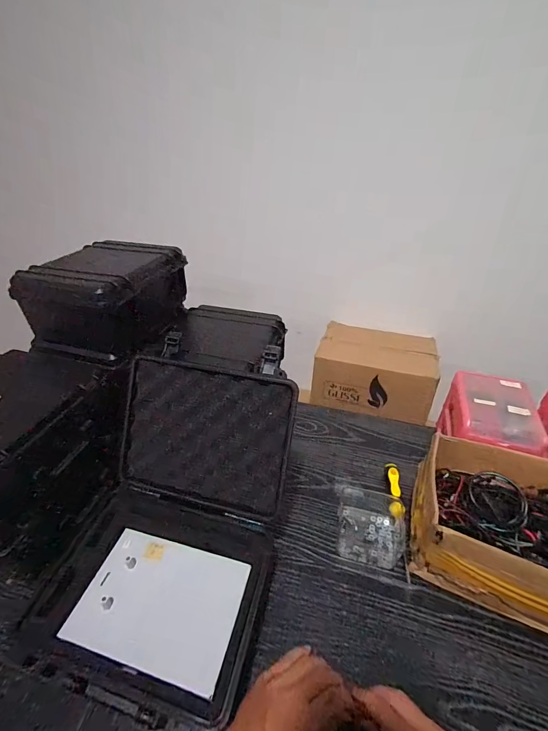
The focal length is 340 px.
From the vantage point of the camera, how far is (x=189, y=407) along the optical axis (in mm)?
548

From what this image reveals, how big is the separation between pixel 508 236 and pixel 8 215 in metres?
1.277

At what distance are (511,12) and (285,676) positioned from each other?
3.625ft

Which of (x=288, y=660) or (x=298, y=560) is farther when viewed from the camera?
(x=298, y=560)

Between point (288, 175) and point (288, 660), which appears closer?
point (288, 660)

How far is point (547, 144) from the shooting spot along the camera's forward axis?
0.929m

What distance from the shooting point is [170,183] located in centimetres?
67.1

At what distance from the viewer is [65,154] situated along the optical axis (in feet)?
1.587

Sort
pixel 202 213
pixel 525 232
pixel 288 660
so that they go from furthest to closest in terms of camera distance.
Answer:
1. pixel 525 232
2. pixel 202 213
3. pixel 288 660

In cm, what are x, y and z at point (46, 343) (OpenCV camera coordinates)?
(-46.3, -4.4, 67.0)

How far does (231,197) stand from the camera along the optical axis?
30.10 inches

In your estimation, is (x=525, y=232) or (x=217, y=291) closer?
(x=217, y=291)

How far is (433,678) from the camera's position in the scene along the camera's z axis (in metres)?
0.453

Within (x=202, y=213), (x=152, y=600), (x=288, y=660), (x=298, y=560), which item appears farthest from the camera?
(x=202, y=213)

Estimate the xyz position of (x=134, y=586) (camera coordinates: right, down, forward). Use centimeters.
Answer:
(-20.3, 32.0, 48.3)

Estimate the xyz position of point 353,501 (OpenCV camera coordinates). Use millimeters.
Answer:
(147, 256, 652)

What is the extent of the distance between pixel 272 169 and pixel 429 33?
0.386 metres

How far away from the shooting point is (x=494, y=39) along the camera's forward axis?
677 millimetres

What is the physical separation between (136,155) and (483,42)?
70.1 centimetres

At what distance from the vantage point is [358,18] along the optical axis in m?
0.694

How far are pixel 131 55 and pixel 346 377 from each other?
2.868 ft

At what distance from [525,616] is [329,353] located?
72.8 cm

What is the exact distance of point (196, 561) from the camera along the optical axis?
540 mm
